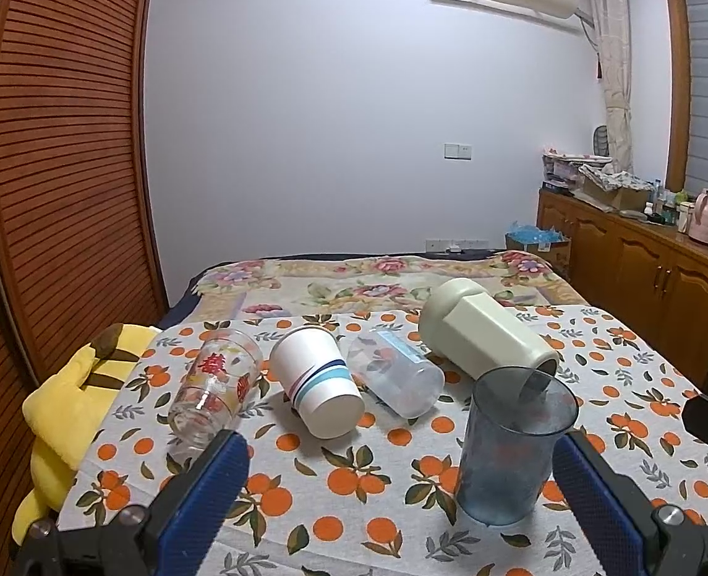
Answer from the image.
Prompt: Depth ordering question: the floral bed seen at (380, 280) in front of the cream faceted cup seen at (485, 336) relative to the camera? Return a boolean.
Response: False

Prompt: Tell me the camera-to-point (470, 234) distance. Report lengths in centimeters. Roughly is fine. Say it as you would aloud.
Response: Two hundred forty centimetres

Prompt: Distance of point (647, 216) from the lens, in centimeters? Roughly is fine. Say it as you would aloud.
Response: One hundred forty-nine centimetres

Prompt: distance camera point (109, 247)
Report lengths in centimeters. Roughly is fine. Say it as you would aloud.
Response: Ninety-five centimetres

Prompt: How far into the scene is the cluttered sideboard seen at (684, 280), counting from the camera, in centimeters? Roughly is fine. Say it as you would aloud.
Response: One hundred ten centimetres

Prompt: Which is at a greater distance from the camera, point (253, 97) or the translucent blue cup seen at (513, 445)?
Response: Point (253, 97)

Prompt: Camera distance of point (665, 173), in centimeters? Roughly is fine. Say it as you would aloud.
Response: One hundred fifty-one centimetres

